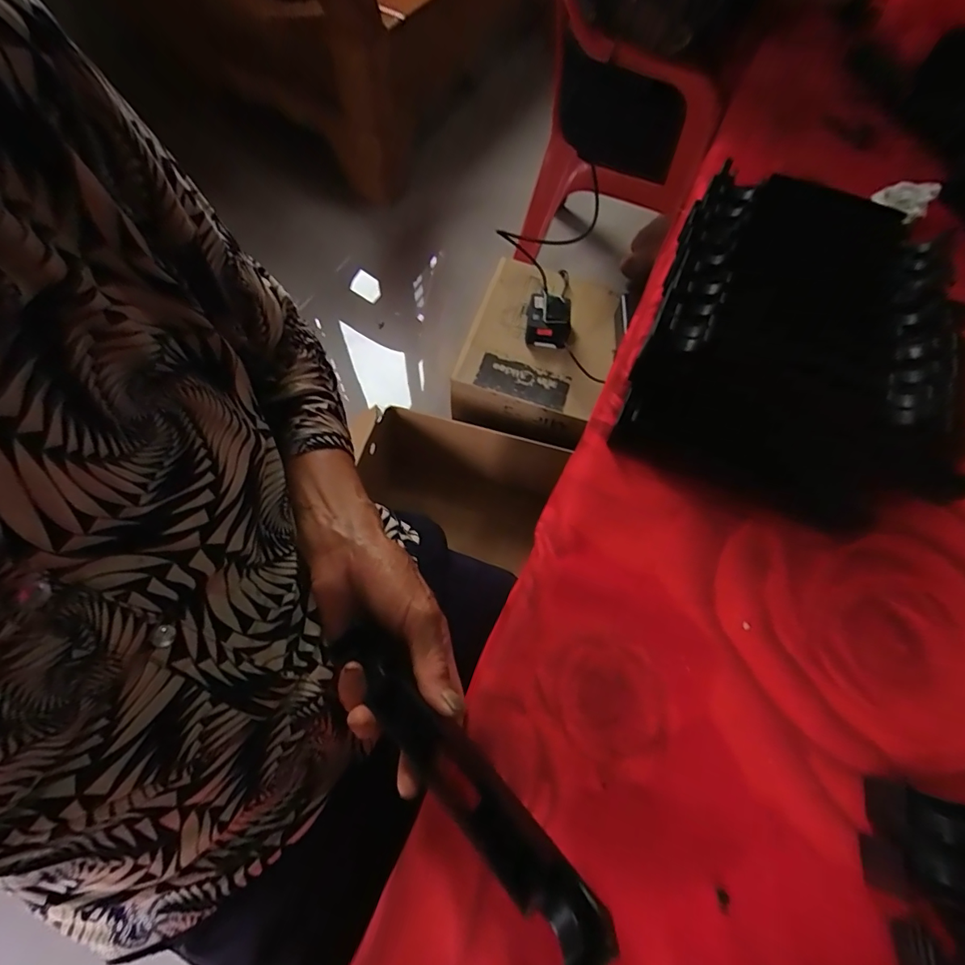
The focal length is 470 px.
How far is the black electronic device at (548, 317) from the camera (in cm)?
81.0
